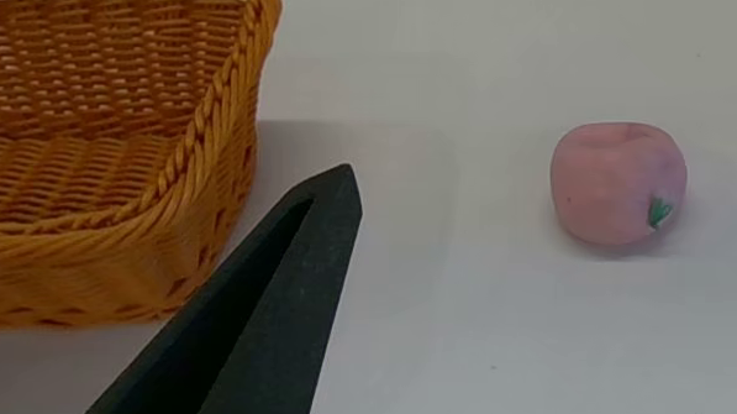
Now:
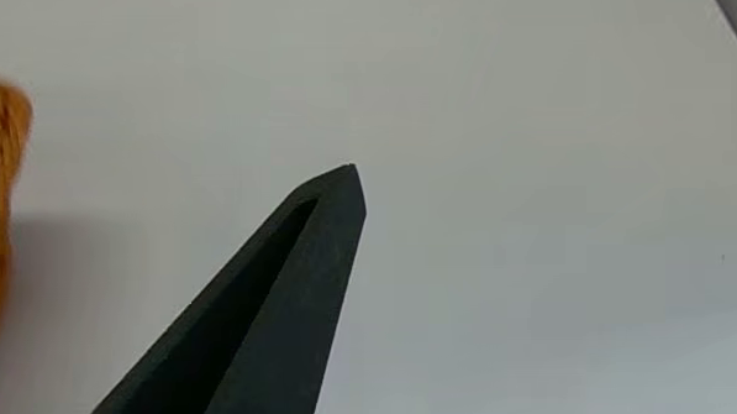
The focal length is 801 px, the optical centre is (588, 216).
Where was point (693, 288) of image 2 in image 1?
out of view
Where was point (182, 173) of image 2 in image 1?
[408, 87]
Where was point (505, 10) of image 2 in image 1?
out of view
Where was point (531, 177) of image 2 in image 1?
out of view
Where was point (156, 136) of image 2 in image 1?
[387, 54]
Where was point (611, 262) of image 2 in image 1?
out of view
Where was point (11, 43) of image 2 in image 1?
out of view
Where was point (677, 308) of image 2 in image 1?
out of view
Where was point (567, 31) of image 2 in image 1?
out of view
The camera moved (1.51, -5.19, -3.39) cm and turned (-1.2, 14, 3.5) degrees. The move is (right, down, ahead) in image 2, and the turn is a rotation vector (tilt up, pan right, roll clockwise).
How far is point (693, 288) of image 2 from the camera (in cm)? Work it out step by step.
Same point in image 1: out of view, so can't triangulate
Depth by eye ≈ 46.1 cm
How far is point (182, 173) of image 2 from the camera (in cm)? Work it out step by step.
Same point in image 1: (408, 87)
Lens distortion: small
Without the rotation = (408, 87) rotated by (1.2, -14, -3.5) degrees = (175, 76)
Parallax in y = 76 − 173 = -97 px
Pixels from centre = 76 − 216 = -140 px
Depth = (focal length × move down − pixels from centre × move ahead) / parallax = (801 × (-5.19) − (-140) × (-3.39)) / (-97) = (-4157.19 − 474.6) / (-97) = -4631.79 / (-97) = 47.8 cm
